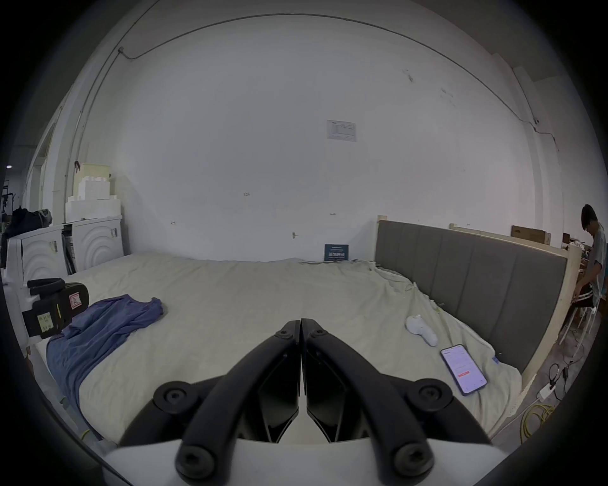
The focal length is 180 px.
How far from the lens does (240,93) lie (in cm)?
103.8

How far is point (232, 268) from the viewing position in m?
1.001

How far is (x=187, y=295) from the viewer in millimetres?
615

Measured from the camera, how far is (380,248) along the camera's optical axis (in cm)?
110.6

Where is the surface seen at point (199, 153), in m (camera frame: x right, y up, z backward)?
(-0.803, 0.686, -1.113)

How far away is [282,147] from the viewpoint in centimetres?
114.8

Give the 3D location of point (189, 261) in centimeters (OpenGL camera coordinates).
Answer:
(-78.3, -12.1, -107.0)

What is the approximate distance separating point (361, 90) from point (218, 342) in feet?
5.878

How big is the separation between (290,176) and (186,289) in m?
0.943

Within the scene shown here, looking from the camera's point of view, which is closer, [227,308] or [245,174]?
[227,308]

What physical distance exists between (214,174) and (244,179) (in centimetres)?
24.5

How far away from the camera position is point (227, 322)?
49.6cm

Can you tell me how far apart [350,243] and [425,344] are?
0.948 m

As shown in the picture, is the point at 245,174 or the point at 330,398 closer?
the point at 330,398

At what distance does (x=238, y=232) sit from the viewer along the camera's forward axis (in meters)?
1.231

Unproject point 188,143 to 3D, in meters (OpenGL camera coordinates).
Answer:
(-0.910, 0.790, -1.088)

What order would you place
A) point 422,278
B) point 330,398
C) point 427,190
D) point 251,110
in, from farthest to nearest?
point 427,190, point 251,110, point 422,278, point 330,398

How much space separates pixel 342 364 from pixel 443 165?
1840mm

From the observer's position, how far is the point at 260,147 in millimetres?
1139

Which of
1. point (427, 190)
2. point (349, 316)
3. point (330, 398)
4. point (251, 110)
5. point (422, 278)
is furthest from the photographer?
point (427, 190)

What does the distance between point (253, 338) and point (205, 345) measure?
0.443 feet

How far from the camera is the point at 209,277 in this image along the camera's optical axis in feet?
2.756

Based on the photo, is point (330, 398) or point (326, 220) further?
point (326, 220)
